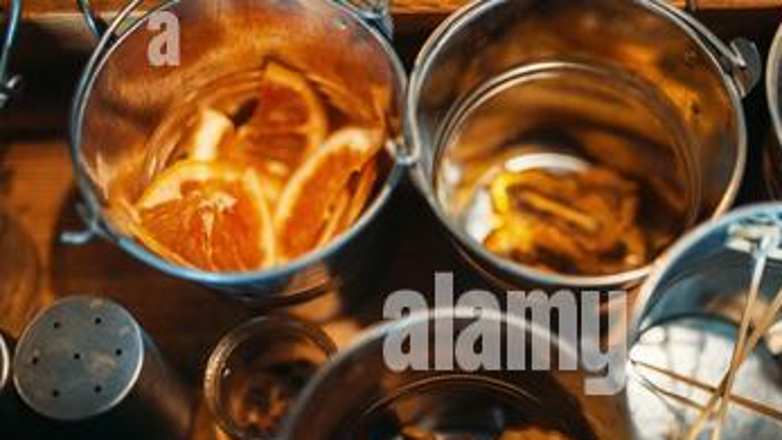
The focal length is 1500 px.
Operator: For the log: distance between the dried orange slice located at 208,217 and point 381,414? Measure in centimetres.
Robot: 9.6 centimeters
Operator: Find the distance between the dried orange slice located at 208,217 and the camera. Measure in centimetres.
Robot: 55.0 centimeters
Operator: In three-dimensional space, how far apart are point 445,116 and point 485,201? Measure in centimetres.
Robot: 4.8 centimeters
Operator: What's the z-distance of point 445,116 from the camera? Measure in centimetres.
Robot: 56.9 centimeters
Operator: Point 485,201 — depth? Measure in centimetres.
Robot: 60.3 centimeters
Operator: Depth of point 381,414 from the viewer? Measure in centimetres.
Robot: 56.1 centimeters
